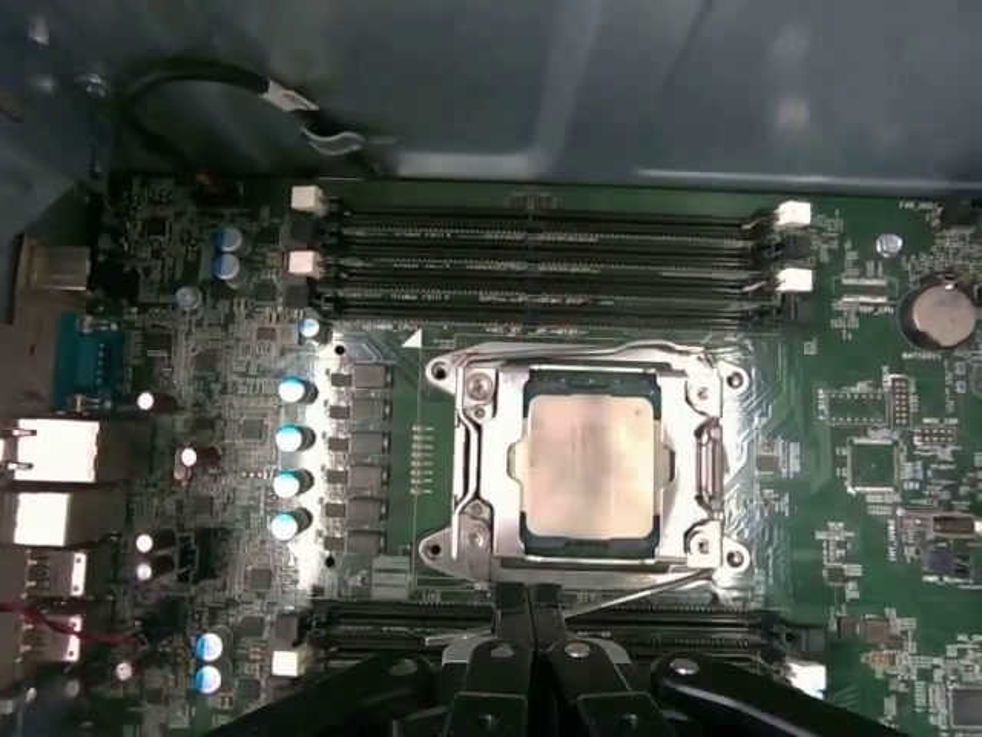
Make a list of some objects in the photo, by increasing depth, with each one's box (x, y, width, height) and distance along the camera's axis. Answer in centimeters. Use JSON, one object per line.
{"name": "cylindrical capacitor", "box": [193, 663, 33, 33], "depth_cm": 17.7}
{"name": "cylindrical capacitor", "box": [195, 625, 38, 38], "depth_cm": 17.7}
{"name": "black cable", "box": [118, 57, 259, 117], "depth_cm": 17.7}
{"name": "cylindrical capacitor", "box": [180, 445, 41, 23], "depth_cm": 17.8}
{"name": "cylindrical capacitor", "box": [135, 554, 41, 28], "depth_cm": 17.9}
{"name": "cylindrical capacitor", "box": [269, 508, 44, 34], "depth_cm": 18.0}
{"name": "cylindrical capacitor", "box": [273, 468, 40, 31], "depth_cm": 18.1}
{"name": "cylindrical capacitor", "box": [135, 528, 43, 26], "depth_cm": 18.2}
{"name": "cylindrical capacitor", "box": [275, 425, 40, 28], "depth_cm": 18.2}
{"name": "cylindrical capacitor", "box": [278, 376, 40, 28], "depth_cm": 18.4}
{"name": "cylindrical capacitor", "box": [137, 392, 41, 23], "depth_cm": 18.4}
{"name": "metal CPU socket bracket", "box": [419, 342, 331, 246], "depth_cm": 18.5}
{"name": "cylindrical capacitor", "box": [298, 316, 30, 28], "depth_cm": 18.5}
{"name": "cylindrical capacitor", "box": [213, 253, 36, 36], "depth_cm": 18.7}
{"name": "cylindrical capacitor", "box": [212, 226, 37, 29], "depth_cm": 18.8}
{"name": "black RAM slot", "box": [339, 206, 433, 34], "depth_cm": 19.1}
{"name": "cylindrical capacitor", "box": [175, 286, 28, 26], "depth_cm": 19.2}
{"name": "green motherboard", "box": [55, 178, 927, 559], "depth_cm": 19.3}
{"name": "black RAM slot", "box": [321, 267, 451, 34], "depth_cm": 19.5}
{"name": "black RAM slot", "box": [327, 232, 459, 37], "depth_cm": 19.6}

